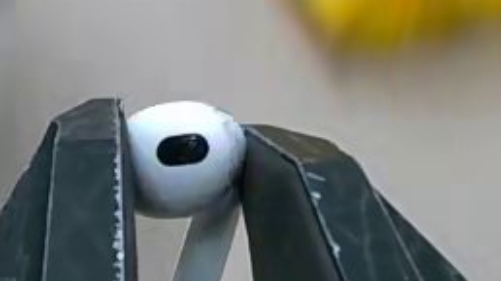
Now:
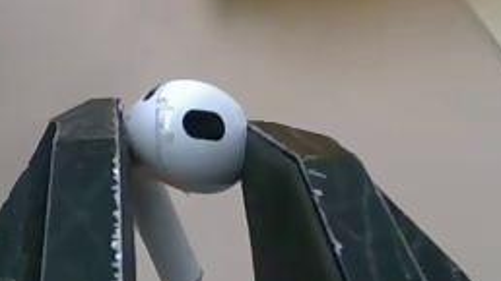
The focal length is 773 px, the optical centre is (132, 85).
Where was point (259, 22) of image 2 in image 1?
[377, 85]
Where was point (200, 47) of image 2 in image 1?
[322, 113]
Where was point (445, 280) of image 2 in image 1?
on the gripper
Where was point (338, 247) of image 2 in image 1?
on the gripper
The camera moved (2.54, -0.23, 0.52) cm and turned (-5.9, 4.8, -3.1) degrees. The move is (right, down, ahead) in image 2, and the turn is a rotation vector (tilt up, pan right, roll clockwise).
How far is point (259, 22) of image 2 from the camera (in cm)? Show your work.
In image 1: (377, 85)
Lens distortion: small
Corrected for the turn = (377, 85) rotated by (5.9, -4.8, 3.1) degrees = (310, 17)
Parallax in x = 310 − 259 = 51 px
Pixels from centre = 310 − 132 = 178 px
Depth = (focal length × move right − pixels from centre × move ahead) ÷ parallax = (773 × 2.54 − 178 × 0.52) ÷ 51 = (1963.42 − 92.56) ÷ 51 = 1870.86 ÷ 51 = 36.7 cm
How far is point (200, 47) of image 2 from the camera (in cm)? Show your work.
In image 1: (322, 113)
Lens distortion: small
Corrected for the turn = (322, 113) rotated by (5.9, -4.8, 3.1) degrees = (255, 42)
Parallax in x = 255 − 200 = 55 px
Pixels from centre = 255 − 132 = 123 px
Depth = (focal length × move right − pixels from centre × move ahead) ÷ parallax = (773 × 2.54 − 123 × 0.52) ÷ 55 = (1963.42 − 63.96) ÷ 55 = 1899.46 ÷ 55 = 34.5 cm
